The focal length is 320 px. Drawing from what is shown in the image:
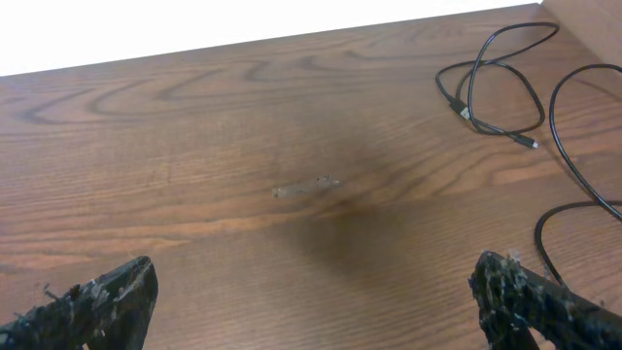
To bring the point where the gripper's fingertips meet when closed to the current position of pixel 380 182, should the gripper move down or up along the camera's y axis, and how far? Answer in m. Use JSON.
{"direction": "up", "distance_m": 0.024}

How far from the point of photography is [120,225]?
36.3 centimetres

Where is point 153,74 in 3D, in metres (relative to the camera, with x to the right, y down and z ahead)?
(-0.249, -0.159, 0.504)

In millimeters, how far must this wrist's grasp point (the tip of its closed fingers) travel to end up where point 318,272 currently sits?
245

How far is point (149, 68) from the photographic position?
1.679ft

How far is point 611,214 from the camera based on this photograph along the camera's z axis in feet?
1.164

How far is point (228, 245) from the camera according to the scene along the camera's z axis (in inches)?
13.69

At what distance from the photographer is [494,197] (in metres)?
0.370

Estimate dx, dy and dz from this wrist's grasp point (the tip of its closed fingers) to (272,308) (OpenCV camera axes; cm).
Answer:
(-3.5, 9.9, 21.6)

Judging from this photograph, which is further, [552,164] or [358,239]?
[552,164]

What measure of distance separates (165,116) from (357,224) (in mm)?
312

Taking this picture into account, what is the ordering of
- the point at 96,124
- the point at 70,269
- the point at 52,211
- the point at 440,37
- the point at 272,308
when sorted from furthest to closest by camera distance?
the point at 440,37 → the point at 96,124 → the point at 52,211 → the point at 70,269 → the point at 272,308

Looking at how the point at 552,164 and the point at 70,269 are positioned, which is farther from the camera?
the point at 552,164

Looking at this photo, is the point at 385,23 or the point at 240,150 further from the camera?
the point at 385,23

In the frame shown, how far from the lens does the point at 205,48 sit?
537mm

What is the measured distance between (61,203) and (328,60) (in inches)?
16.54

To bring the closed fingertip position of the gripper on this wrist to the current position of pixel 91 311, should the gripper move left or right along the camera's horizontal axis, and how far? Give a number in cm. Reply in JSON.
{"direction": "left", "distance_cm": 4.7}

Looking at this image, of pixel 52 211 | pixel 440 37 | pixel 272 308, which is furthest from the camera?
pixel 440 37

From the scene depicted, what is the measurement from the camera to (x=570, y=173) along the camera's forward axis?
1.263 ft

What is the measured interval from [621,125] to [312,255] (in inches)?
17.84

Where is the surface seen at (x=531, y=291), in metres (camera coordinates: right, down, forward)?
(0.051, 0.027, 0.071)

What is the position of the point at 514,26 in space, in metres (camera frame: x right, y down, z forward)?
(0.363, -0.257, 0.548)

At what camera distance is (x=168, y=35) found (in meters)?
0.508

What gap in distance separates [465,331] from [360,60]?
0.400m

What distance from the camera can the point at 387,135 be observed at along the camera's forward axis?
42.4 centimetres

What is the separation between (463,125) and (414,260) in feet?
0.688

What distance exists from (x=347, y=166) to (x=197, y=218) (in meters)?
0.191
